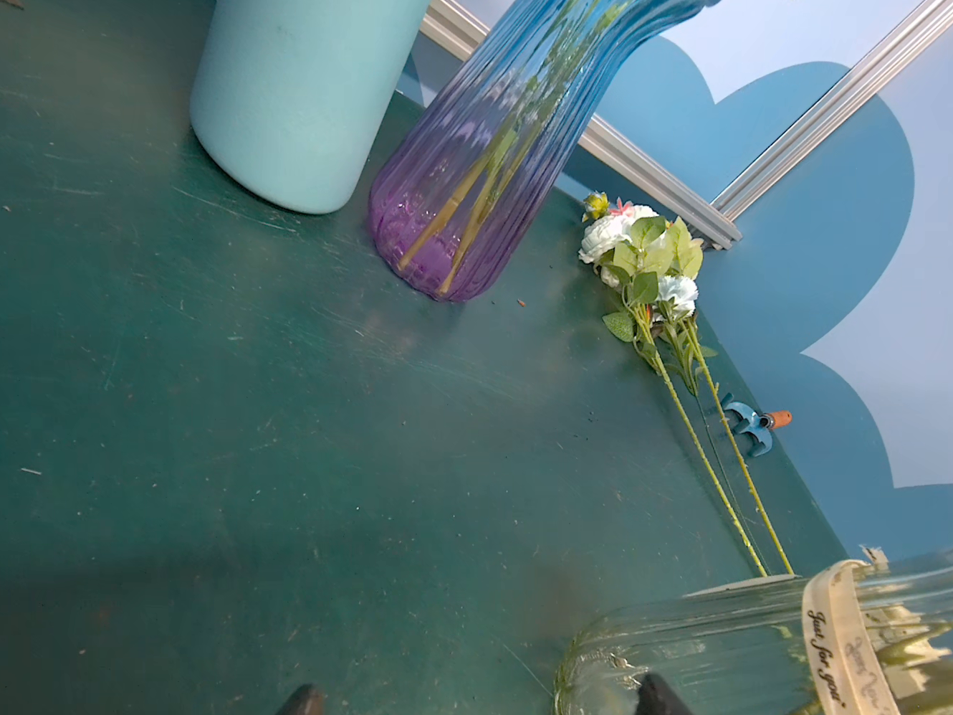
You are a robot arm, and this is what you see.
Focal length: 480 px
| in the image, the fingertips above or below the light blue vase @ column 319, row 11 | below |
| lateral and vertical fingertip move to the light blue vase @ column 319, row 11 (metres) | left 0.07, up 0.14 |
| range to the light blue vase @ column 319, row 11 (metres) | 0.22 |
